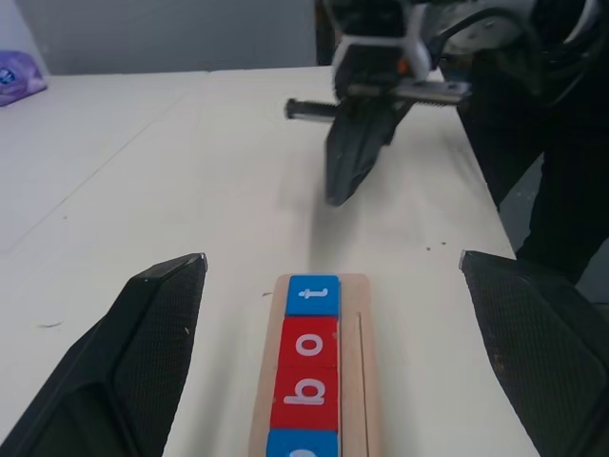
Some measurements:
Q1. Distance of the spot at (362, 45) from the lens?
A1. Approximately 219 mm.

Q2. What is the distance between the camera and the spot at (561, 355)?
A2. The spot at (561, 355) sits about 64 mm away.

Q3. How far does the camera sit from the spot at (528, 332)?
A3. The spot at (528, 332) sits about 73 mm away.

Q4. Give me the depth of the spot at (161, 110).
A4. Somewhere near 520 mm.

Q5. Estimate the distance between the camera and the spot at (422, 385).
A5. Its depth is about 182 mm.

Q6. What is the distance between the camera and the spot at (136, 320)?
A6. The spot at (136, 320) sits about 66 mm away.

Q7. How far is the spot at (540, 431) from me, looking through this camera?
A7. Estimated at 71 mm.

